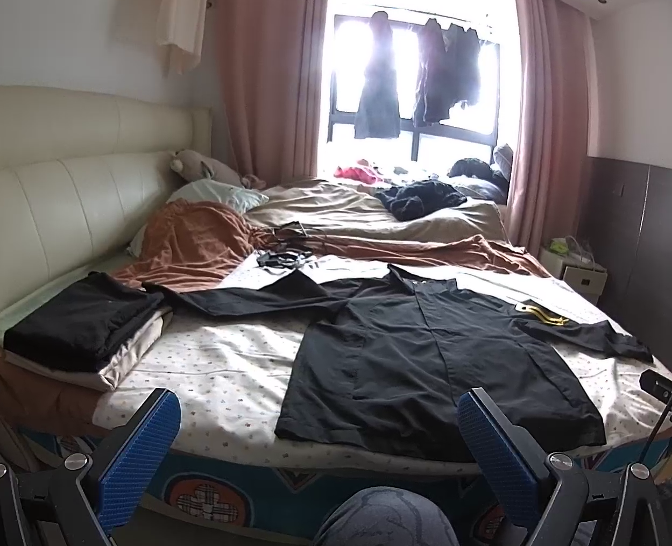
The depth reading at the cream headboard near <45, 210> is 0.670 m.
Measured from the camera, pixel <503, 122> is 2.527 m away.
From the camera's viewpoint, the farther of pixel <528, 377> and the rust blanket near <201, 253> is the rust blanket near <201, 253>.
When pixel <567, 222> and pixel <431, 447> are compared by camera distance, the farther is pixel <567, 222>.
